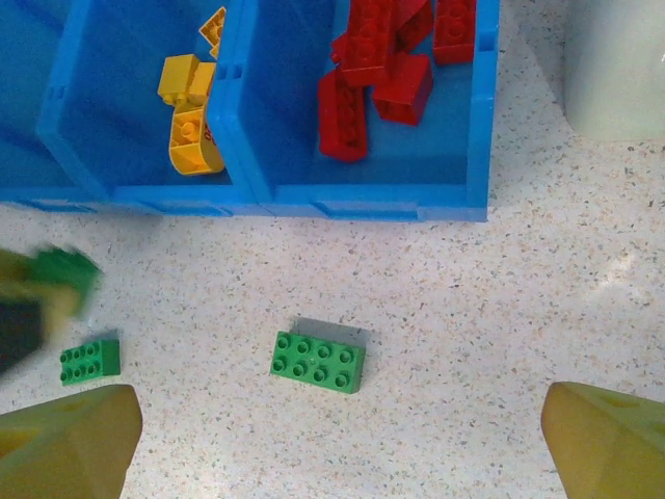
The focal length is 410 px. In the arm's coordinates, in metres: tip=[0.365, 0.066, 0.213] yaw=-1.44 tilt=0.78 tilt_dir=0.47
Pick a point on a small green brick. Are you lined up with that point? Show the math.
Small green brick: pixel (326, 364)
Going straight down, the gripper lands at: (431, 376)
Gap right in the picture ≈ -0.069 m
Gap up in the picture ≈ 0.009 m
Picture right, in the arm's axes = (cos(yaw), sin(yaw)) = (cos(-1.44), sin(-1.44)) = (0.130, -0.991)
Picture up, in the arm's axes = (-sin(yaw), cos(yaw)) = (0.991, 0.130)
Move = gap right * picture right + gap up * picture up = -0.069 * (0.130, -0.991) + 0.009 * (0.991, 0.130) = (0.000, 0.070) m
New position = tip + move = (0.365, 0.066) + (0.000, 0.070) = (0.365, 0.136) m
Length of the move = sqrt(0.000^2 + 0.070^2) = 0.070 m
Lined up (within 0.02 m)? 0.070 >= 0.02, so no
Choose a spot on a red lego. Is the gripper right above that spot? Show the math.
Red lego: pixel (400, 99)
Going straight down, the gripper lands at: (431, 376)
Gap right in the picture ≈ -0.004 m
Gap up in the picture ≈ 0.191 m
Picture right, in the arm's axes = (cos(yaw), sin(yaw)) = (cos(-1.44), sin(-1.44)) = (0.130, -0.991)
Picture up, in the arm's axes = (-sin(yaw), cos(yaw)) = (0.991, 0.130)
Move = gap right * picture right + gap up * picture up = -0.004 * (0.130, -0.991) + 0.191 * (0.991, 0.130) = (0.189, 0.029) m
New position = tip + move = (0.365, 0.066) + (0.189, 0.029) = (0.554, 0.095) m
Length of the move = sqrt(0.189^2 + 0.029^2) = 0.191 m
Lined up (within 0.02 m)? 0.191 >= 0.02, so no
